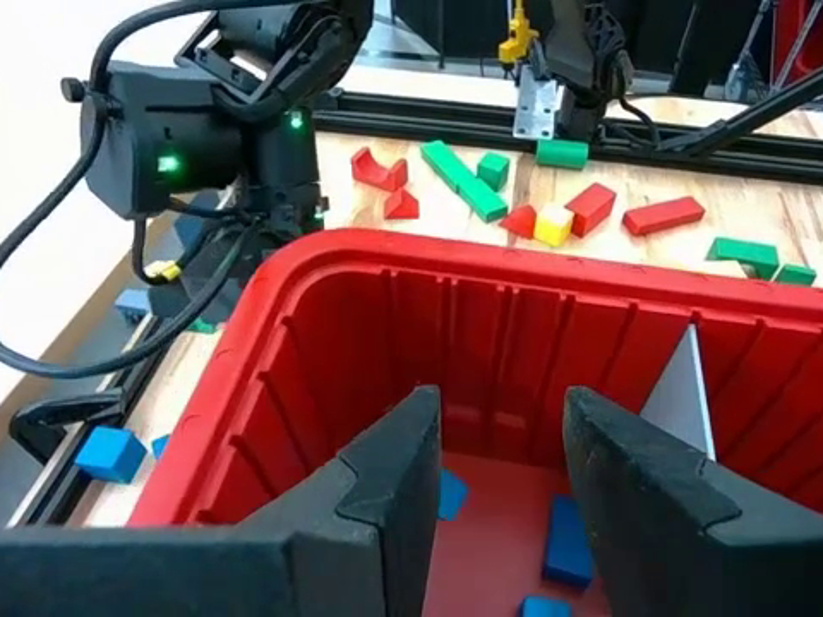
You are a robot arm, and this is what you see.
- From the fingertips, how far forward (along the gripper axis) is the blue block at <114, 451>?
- 24.6 centimeters
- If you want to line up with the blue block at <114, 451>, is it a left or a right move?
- left
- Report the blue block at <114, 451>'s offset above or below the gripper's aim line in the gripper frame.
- 17.7 centimeters down
